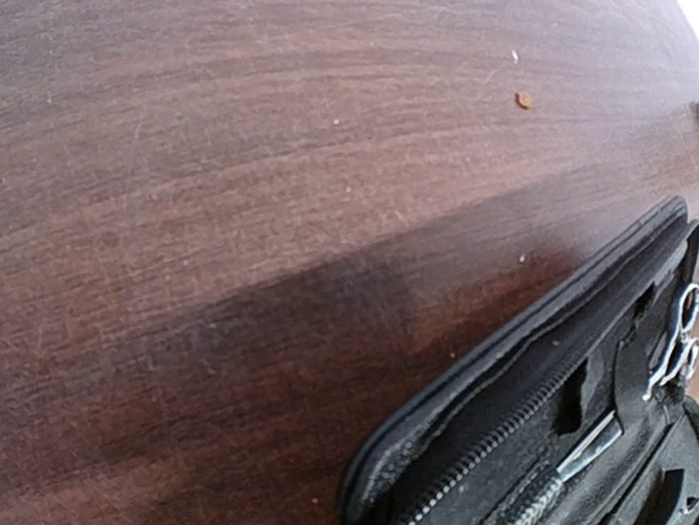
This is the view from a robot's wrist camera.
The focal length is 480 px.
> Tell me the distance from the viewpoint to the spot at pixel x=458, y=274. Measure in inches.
6.5 inches.
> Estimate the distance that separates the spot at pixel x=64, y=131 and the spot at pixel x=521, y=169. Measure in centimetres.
17.4 centimetres.
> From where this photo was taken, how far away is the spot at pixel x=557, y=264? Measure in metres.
0.193 metres.
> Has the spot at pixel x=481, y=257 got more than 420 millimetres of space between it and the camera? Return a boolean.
False
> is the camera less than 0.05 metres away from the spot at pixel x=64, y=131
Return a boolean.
False
